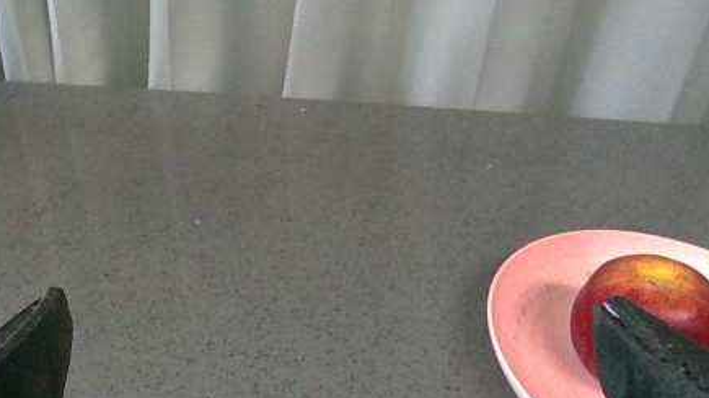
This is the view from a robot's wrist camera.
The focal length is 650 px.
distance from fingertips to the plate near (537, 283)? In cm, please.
39.6 centimeters
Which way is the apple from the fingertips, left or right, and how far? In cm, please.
right: 21.3 centimeters
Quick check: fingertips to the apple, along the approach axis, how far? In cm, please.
20.1 centimeters
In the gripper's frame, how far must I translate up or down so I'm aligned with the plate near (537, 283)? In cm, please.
down: 21.8 centimeters
